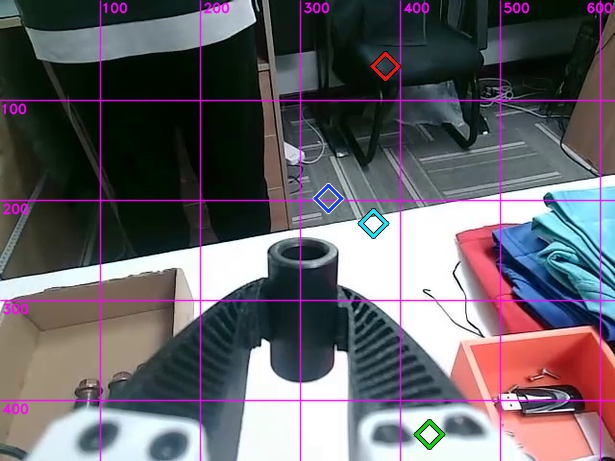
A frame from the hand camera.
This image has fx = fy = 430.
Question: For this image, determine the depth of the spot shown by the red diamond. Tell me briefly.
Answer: 141.5 centimetres, roughly.

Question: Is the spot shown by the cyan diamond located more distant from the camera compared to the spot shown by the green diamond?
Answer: Yep

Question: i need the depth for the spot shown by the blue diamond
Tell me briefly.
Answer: Close to 153.3 centimetres.

